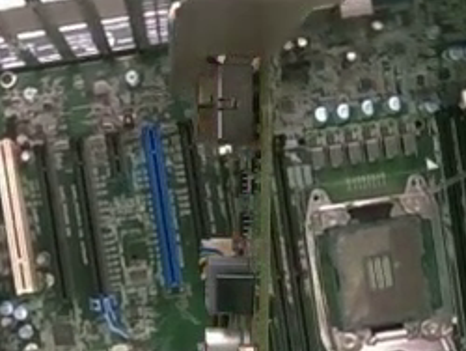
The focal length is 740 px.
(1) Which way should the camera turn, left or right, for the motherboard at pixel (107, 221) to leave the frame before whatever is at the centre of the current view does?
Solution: Right
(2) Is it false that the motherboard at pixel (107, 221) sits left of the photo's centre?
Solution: No
